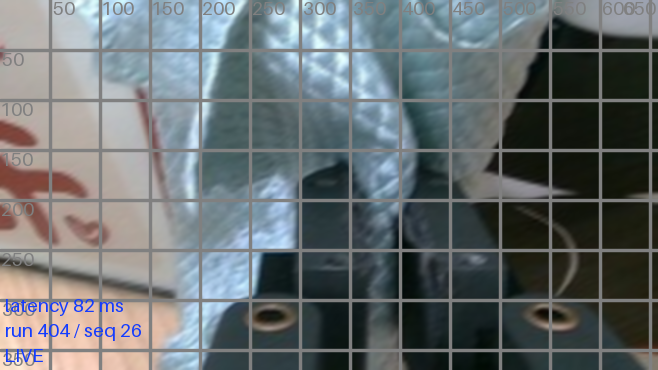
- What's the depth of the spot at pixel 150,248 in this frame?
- 15cm
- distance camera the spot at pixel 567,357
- 6cm
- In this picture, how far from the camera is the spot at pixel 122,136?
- 13cm
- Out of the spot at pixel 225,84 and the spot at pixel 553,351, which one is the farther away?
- the spot at pixel 225,84
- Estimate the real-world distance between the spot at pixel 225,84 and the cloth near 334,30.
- 2cm
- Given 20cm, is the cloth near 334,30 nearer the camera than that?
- yes
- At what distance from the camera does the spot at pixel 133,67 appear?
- 9cm
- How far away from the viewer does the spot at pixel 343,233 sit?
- 8cm
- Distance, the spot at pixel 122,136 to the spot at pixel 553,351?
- 10cm
